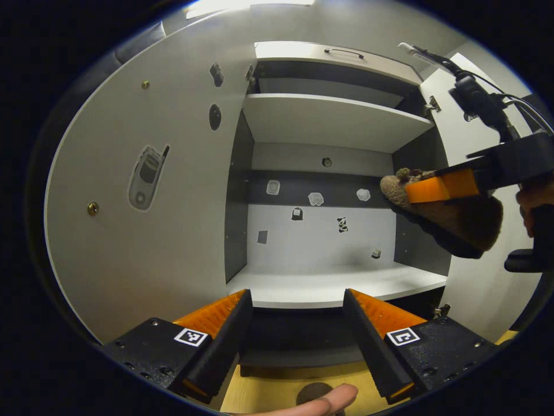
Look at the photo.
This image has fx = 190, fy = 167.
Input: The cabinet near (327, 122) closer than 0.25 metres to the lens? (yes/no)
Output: No.
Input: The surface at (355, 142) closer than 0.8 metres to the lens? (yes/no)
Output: Yes.
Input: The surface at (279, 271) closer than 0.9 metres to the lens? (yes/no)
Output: Yes.
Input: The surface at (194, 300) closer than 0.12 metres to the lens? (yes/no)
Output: No.
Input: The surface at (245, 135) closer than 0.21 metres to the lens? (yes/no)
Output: No.
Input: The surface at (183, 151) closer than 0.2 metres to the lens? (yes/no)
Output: Yes.
